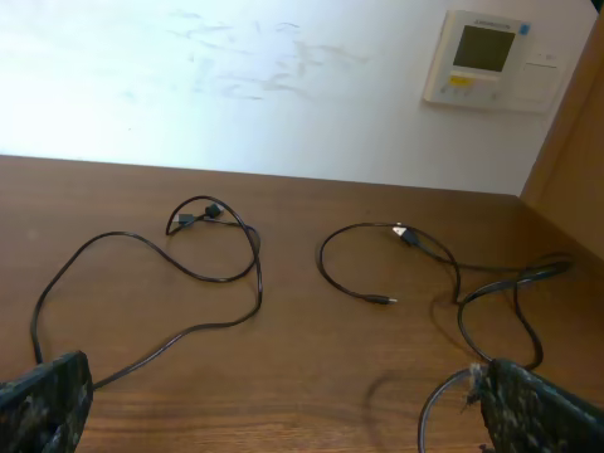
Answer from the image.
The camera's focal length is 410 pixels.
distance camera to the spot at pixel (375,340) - 35.7 cm
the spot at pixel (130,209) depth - 47.3 cm
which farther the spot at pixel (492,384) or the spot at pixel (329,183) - The spot at pixel (329,183)
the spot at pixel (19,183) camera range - 48.6 cm
